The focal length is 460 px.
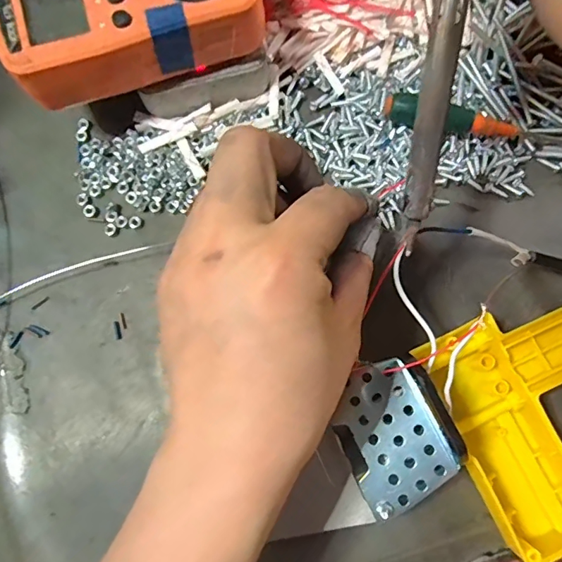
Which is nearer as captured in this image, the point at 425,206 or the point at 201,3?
the point at 425,206

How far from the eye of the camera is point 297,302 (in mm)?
139

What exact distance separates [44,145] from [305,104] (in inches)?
6.48

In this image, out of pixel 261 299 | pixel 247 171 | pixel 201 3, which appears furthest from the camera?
pixel 201 3

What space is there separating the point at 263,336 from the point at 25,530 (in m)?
0.20

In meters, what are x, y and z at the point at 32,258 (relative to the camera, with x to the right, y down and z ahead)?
(-0.144, -0.012, 0.280)

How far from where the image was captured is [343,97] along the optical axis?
292 mm

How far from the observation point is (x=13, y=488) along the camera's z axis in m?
0.24

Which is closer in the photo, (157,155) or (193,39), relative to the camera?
(193,39)

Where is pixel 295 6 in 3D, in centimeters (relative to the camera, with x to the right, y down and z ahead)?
(1.0, -16.8, 29.9)

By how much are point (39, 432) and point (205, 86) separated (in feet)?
0.70

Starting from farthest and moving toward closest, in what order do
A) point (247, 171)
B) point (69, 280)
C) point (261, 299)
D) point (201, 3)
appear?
point (69, 280) > point (201, 3) > point (247, 171) > point (261, 299)

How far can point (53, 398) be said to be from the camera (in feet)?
0.83

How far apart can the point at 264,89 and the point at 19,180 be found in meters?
0.16

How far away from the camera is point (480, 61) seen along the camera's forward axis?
0.29 m

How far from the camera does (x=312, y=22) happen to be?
0.29 m

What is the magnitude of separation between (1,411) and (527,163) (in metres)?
0.33

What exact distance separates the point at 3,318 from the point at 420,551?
26.6cm

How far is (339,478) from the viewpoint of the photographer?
21.2 cm

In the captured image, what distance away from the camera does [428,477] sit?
0.20m

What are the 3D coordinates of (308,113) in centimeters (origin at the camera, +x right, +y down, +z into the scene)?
(1.8, -10.2, 29.3)

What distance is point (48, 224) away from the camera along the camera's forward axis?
0.29m

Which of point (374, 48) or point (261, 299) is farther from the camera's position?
point (374, 48)
